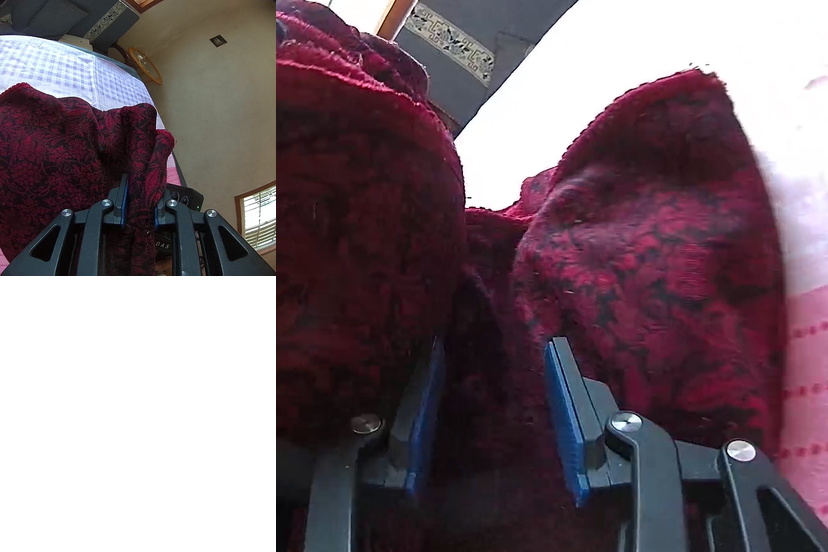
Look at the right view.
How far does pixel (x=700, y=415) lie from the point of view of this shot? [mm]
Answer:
about 107 millimeters
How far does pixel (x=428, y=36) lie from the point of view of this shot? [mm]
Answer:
about 1179 millimeters
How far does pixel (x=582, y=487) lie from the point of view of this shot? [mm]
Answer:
about 73 millimeters
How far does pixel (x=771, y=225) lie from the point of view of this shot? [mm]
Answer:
about 118 millimeters
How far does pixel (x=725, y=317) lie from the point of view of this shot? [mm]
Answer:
about 111 millimeters
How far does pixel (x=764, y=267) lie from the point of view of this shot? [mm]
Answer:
about 114 millimeters
